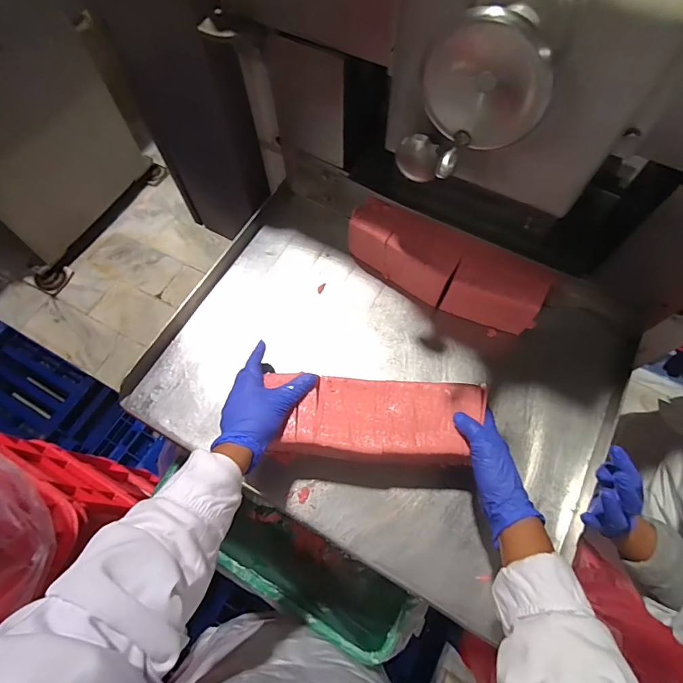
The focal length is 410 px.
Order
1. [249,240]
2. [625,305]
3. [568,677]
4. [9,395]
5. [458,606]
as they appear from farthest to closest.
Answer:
[9,395]
[249,240]
[625,305]
[458,606]
[568,677]

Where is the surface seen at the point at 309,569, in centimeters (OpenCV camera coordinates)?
(-7.2, 52.0, 93.7)

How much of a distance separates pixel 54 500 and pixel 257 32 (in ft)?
2.13

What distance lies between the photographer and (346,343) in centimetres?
63.6

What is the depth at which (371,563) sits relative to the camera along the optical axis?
51.4 centimetres

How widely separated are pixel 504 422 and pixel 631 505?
0.17m

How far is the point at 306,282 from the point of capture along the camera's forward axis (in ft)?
2.20

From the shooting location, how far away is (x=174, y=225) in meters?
1.81

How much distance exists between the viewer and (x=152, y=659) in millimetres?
306

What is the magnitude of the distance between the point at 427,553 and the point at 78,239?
1.82m

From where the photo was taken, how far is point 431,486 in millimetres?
544

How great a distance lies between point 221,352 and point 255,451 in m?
0.22

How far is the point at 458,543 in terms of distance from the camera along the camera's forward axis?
0.52 m

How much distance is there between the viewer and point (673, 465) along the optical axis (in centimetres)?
64.1

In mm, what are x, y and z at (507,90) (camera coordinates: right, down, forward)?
(115, -174, 284)

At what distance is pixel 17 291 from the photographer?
1.66m

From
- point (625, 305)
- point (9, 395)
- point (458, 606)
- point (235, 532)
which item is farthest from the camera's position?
point (9, 395)

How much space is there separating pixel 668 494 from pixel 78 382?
156.1 centimetres

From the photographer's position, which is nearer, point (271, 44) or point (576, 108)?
point (576, 108)

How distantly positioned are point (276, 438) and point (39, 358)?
4.288 feet

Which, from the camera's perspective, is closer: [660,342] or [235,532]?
[660,342]

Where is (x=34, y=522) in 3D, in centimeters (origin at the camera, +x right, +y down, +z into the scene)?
(-34.8, 20.5, 46.6)

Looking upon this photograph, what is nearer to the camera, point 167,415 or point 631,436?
point 167,415
